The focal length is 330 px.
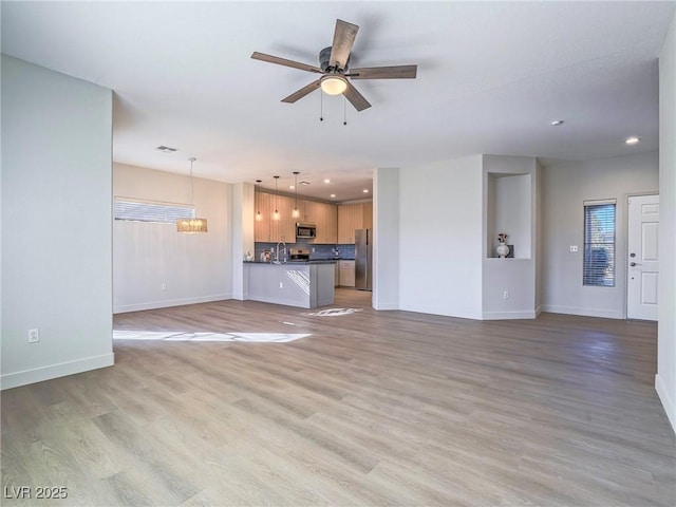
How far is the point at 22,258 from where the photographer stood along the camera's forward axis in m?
2.85

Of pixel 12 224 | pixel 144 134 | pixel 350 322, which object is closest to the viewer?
pixel 12 224

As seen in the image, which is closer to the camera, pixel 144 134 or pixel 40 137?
pixel 40 137

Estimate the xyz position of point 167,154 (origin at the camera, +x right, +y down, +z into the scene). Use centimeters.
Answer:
(-284, -164, 557)

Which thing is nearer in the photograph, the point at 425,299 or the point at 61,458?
the point at 61,458

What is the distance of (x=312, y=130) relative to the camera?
444 centimetres

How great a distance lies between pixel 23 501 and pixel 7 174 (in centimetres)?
251

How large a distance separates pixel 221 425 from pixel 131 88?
3205mm

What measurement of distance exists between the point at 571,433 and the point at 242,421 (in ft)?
7.11

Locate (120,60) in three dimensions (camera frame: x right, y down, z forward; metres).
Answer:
(-1.82, -1.62, 2.81)

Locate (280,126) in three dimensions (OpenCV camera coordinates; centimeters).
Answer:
(-73, -162, 427)

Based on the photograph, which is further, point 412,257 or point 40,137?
point 412,257

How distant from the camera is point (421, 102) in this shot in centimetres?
359

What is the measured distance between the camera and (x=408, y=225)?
655cm

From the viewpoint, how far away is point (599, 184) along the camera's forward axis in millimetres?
5988

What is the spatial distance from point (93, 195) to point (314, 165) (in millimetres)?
3760

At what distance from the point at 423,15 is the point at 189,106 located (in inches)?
103

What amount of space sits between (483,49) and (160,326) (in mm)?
5313

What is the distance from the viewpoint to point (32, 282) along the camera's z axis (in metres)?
2.90

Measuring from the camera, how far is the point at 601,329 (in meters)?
5.03

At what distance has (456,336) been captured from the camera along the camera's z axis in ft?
15.1

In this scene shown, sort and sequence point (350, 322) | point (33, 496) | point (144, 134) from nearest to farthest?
point (33, 496) < point (144, 134) < point (350, 322)

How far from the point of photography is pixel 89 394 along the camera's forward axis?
2697 mm
